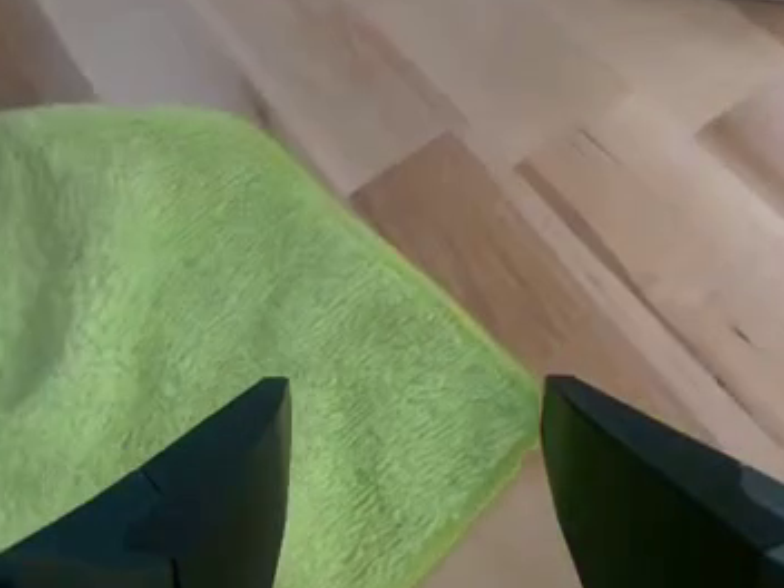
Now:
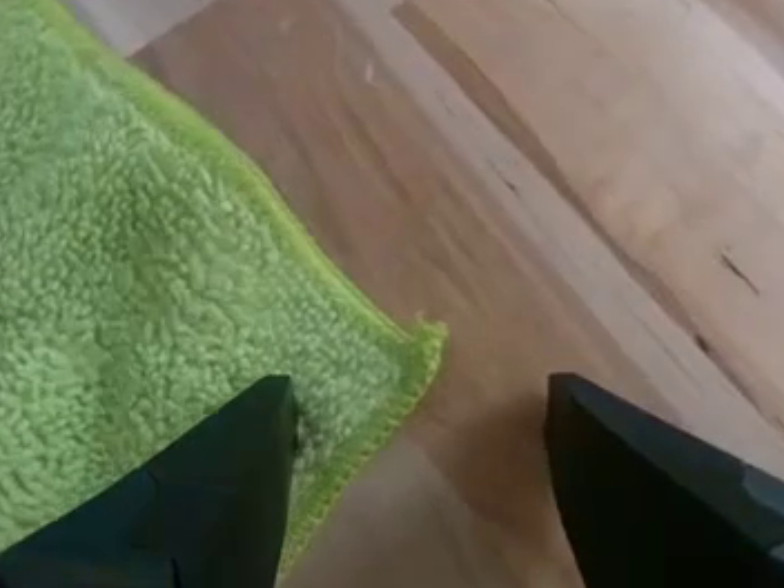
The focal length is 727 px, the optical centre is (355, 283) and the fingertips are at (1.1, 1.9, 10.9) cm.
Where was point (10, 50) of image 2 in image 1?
[278, 200]
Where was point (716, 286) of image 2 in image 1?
[727, 345]
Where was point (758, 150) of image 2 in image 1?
[757, 259]
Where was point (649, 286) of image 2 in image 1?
[683, 344]
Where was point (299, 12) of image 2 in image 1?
[454, 168]
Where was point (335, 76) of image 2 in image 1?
[478, 210]
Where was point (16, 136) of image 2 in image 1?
[280, 247]
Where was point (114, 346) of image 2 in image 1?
[353, 387]
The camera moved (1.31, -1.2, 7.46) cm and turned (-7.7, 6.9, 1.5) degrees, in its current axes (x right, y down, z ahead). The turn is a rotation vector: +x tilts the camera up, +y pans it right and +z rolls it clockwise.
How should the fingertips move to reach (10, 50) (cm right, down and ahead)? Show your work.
Same point in image 1: (278, 200)
Lens distortion: small
Corrected for the turn = (278, 200) rotated by (7.7, -6.9, -1.5) degrees = (181, 99)
Disparity in x = 181 - 10 = 171 px
Pixels from centre = 181 - 355 = -174 px
Depth = (focal length * move right - pixels from centre * move ahead) / disparity = (727 * 1.31 - (-174) * 7.46) / 171 = (952.37 - (-1298.04)) / 171 = 2250.41 / 171 = 13.2 cm
Right of the camera = (x - centre x) * depth / focal length = (10 - 355) * 13.2 / 727 = -6.3 cm
Down from the camera = (y - centre y) * depth / focal length = (50 - 283) * 13.2 / 727 = -4.2 cm
From the fingertips = (right, down, depth) - fingertips = (-6.3, -4.2, 13.2) - (1.1, 1.9, 10.9) = (-7.4, -6.1, 2.3) cm
If I closed now, would that point be between the fingertips? no
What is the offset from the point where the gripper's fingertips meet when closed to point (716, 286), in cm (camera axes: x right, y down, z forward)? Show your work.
Same point in image 1: (727, 345)
Lens distortion: small
Corrected for the turn = (727, 345) rotated by (7.7, -6.9, -1.5) degrees = (622, 238)
Disparity in x = 622 - 716 = -94 px
Pixels from centre = 622 - 355 = 267 px
Depth = (focal length * move right - pixels from centre * move ahead) / disparity = (727 * 1.31 - 267 * 7.46) / (-94) = (952.37 - 1991.82) / (-94) = -1039.45 / (-94) = 11.1 cm
Right of the camera = (x - centre x) * depth / focal length = (716 - 355) * 11.1 / 727 = 5.5 cm
Down from the camera = (y - centre y) * depth / focal length = (286 - 283) * 11.1 / 727 = 0.0 cm
From the fingertips = (right, down, depth) - fingertips = (5.5, 0.0, 11.1) - (1.1, 1.9, 10.9) = (4.4, -1.9, 0.2) cm
If I closed now, would that point be between the fingertips? maybe
